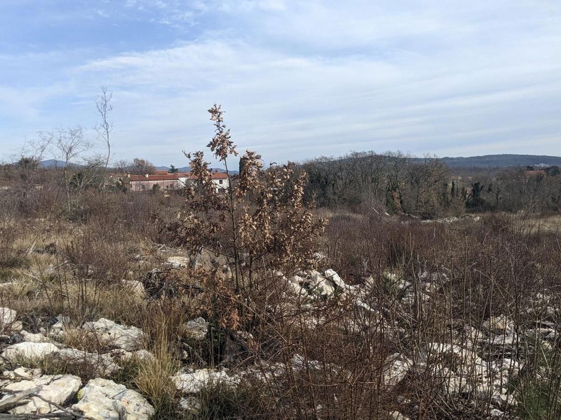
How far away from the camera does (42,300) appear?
18.7ft

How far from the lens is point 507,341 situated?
5550mm

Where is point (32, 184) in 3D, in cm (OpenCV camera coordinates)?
(-763, -78, 1441)

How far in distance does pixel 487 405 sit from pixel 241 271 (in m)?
2.75

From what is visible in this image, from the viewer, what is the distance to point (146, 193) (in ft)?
54.1

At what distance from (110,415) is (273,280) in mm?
1929

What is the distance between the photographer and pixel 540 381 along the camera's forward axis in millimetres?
3294

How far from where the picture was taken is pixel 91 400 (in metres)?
3.54

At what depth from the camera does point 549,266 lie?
6.53m

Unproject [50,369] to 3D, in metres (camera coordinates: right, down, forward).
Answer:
(-1.97, 1.37, 4.05)

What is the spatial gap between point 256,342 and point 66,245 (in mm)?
4152

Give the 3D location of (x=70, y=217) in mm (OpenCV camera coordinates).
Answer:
(-5892, 202, 13192)

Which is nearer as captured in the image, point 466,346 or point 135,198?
point 466,346

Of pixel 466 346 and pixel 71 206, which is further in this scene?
pixel 71 206

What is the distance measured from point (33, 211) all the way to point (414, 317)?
1173 centimetres

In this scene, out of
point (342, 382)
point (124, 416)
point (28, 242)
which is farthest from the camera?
point (28, 242)

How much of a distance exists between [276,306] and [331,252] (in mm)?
5410

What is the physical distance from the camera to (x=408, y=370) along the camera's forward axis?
2.90m

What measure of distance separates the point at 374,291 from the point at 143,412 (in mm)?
2014

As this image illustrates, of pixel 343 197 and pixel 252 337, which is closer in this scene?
pixel 252 337

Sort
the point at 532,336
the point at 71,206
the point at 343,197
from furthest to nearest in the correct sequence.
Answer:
the point at 343,197
the point at 71,206
the point at 532,336

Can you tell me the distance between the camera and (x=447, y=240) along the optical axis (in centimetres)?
807

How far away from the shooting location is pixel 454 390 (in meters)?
3.53
